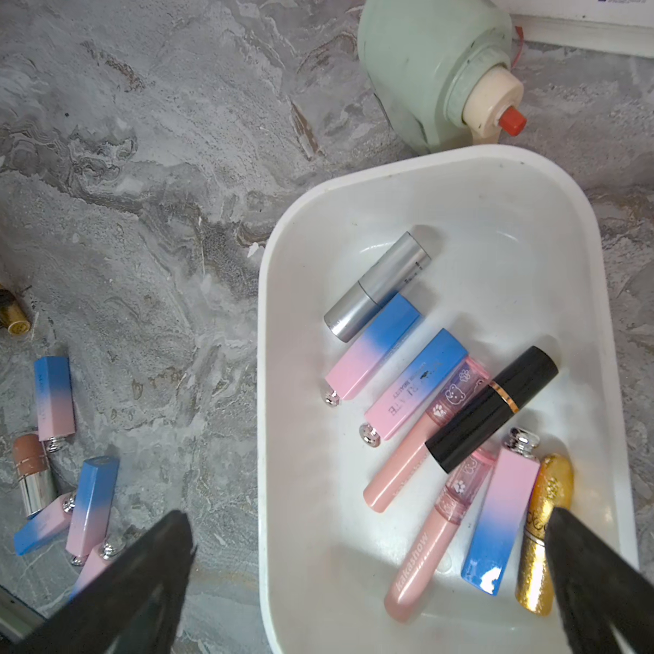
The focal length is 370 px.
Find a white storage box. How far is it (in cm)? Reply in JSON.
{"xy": [495, 210], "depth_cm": 20.7}
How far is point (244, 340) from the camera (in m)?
0.29
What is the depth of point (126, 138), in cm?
35.7
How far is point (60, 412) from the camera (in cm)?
33.3
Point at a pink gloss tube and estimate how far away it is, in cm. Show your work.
Location: (465, 482)
Endpoints: (391, 616), (484, 448)
Apparent size = √((484 - 391)² + (616 - 448)²) = 192 px
Physical size ≈ 11.0 cm
Depth = focal length × physical size / apparent size = 370 × 11.0 / 192 = 21.2 cm
